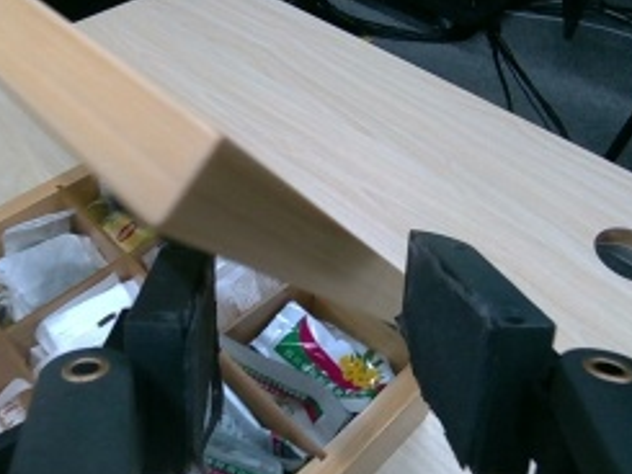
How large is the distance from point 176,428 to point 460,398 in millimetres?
39

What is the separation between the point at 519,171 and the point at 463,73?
1327mm

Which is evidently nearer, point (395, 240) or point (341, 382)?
point (341, 382)

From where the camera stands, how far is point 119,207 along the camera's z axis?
0.314m

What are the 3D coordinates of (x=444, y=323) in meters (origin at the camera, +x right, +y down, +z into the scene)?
(0.019, 0.013, 0.084)

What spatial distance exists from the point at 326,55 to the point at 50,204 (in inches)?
13.33

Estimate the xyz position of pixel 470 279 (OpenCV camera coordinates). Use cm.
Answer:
(2.2, 0.6, 8.2)

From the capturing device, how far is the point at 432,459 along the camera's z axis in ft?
0.988

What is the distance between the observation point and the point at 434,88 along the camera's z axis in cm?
53.0

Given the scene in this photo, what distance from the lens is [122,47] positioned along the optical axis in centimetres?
54.7

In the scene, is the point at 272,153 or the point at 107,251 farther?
the point at 272,153

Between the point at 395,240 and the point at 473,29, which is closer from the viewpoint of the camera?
the point at 395,240

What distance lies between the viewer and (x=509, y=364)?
0.073m

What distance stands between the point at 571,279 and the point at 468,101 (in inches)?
7.90

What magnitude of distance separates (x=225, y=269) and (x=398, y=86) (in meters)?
0.309

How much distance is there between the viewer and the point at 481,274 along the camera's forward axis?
0.084 metres

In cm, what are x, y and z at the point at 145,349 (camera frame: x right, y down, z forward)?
(-2.1, 1.4, 6.6)

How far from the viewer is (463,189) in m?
0.440

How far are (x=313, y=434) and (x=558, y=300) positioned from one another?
0.705ft

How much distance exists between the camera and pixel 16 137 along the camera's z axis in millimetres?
447

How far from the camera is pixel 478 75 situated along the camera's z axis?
1.685 m

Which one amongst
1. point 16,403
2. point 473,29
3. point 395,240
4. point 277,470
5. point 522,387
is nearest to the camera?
point 522,387

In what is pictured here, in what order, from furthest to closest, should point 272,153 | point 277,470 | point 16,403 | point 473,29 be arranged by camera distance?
1. point 473,29
2. point 272,153
3. point 16,403
4. point 277,470
